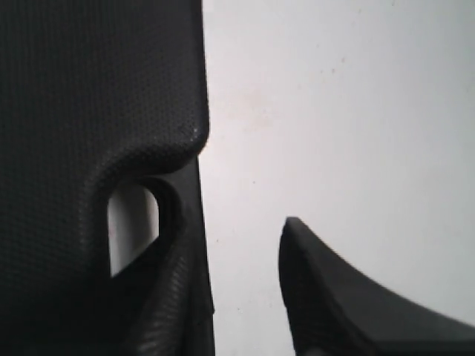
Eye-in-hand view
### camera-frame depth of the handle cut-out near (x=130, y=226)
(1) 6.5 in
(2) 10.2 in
1

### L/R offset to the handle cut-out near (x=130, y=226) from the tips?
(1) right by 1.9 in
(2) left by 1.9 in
2

